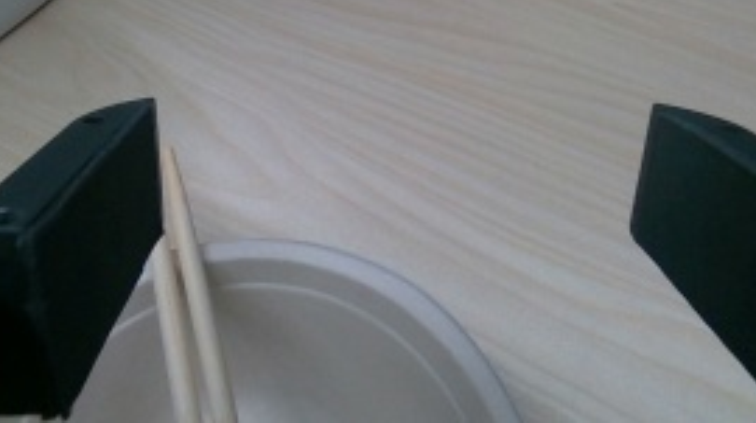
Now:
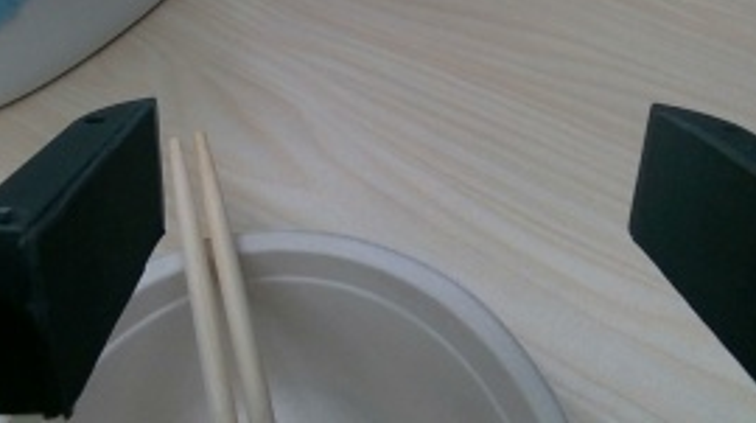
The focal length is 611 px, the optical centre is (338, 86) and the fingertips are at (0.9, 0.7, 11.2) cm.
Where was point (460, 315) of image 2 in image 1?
[420, 317]
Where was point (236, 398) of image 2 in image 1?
[200, 401]
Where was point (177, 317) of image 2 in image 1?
[146, 325]
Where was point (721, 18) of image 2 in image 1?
[678, 24]
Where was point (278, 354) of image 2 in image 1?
[243, 359]
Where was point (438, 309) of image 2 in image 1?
[399, 312]
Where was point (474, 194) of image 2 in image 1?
[438, 200]
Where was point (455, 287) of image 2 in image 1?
[416, 291]
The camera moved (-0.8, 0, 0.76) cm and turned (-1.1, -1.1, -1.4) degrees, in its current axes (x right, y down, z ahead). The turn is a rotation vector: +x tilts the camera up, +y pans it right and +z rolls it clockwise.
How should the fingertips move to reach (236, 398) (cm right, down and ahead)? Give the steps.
In image 1: (200, 401)
Lens distortion: small
Without the rotation = (200, 401) rotated by (1.1, 1.1, 1.4) degrees = (206, 382)
Parallax in x = 206 - 236 = -30 px
Pixels from centre = 206 - 338 = -132 px
Depth = (focal length * move right - pixels from centre * move ahead) / parallax = (611 * (-0.8) - (-132) * 0.76) / (-30) = (-488.8 - (-100.32)) / (-30) = -388.48 / (-30) = 12.9 cm
Right of the camera = (x - centre x) * depth / focal length = (236 - 338) * 12.9 / 611 = -2.2 cm
Down from the camera = (y - centre y) * depth / focal length = (398 - 86) * 12.9 / 611 = 6.6 cm
Offset = (right, down, depth) - fingertips = (-2.2, 6.6, 12.9) - (0.9, 0.7, 11.2) = (-3.1, 5.9, 1.7) cm
If I closed now, would that point be between the fingertips? no
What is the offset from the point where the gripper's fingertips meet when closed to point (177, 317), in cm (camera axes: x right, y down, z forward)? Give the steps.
In image 1: (146, 325)
Lens distortion: small
Without the rotation = (146, 325) rotated by (1.1, 1.1, 1.4) degrees = (155, 306)
Parallax in x = 155 - 177 = -22 px
Pixels from centre = 155 - 338 = -183 px
Depth = (focal length * move right - pixels from centre * move ahead) / parallax = (611 * (-0.8) - (-183) * 0.76) / (-22) = (-488.8 - (-139.08)) / (-22) = -349.72 / (-22) = 15.9 cm
Right of the camera = (x - centre x) * depth / focal length = (177 - 338) * 15.9 / 611 = -4.2 cm
Down from the camera = (y - centre y) * depth / focal length = (317 - 86) * 15.9 / 611 = 6.0 cm
Offset = (right, down, depth) - fingertips = (-4.2, 6.0, 15.9) - (0.9, 0.7, 11.2) = (-5.1, 5.3, 4.7) cm
If I closed now, would that point be between the fingertips? no
